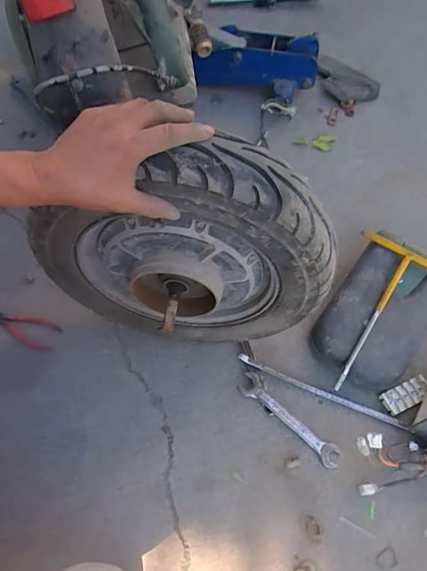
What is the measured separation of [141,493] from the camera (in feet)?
1.908

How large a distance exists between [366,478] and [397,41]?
1303 mm

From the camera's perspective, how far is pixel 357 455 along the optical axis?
1.992 feet

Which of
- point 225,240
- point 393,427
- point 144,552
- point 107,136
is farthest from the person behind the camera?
point 393,427

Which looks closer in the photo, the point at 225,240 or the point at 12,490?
the point at 225,240

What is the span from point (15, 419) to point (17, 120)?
673 mm

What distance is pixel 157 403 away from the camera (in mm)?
646

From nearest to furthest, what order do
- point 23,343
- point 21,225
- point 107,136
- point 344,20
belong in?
point 107,136
point 23,343
point 21,225
point 344,20

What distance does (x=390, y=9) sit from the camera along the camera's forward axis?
1318mm

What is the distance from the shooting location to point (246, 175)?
0.374 metres

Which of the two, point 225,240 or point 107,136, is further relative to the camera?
point 225,240

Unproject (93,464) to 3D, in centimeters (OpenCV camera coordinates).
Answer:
(-18.3, 27.3, 60.1)

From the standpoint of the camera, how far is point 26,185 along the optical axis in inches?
13.15

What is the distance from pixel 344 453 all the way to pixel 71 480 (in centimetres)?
41.9

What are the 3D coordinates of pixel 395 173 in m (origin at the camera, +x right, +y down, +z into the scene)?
(0.419, -0.257, 0.911)

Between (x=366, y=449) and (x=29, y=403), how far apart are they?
1.718 ft

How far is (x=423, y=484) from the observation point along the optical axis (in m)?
0.588

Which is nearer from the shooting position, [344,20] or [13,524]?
[13,524]

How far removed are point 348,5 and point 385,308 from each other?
1189 mm

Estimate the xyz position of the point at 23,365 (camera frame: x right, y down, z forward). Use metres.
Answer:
(-0.324, 0.136, 0.671)

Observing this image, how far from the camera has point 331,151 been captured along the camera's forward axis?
959 millimetres

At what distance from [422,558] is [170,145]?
0.625m

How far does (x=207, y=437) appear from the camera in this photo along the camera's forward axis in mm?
623
